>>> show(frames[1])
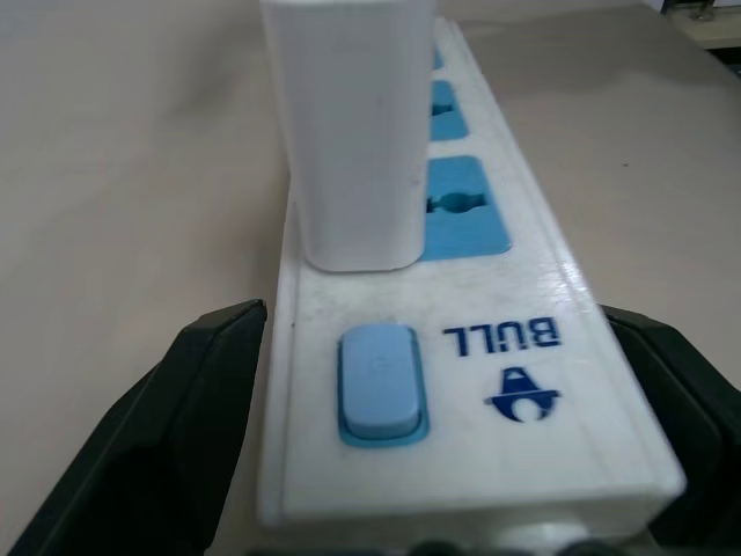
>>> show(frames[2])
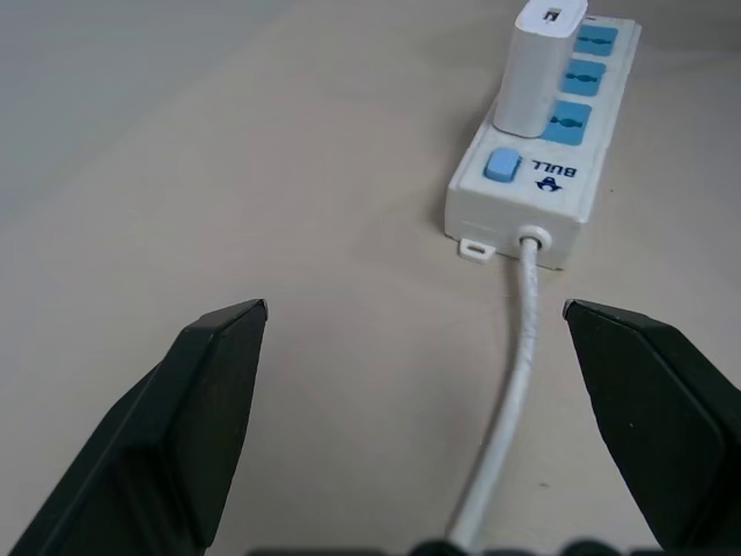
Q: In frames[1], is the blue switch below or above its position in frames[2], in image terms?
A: Below.
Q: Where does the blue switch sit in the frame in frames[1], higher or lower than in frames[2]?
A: Lower.
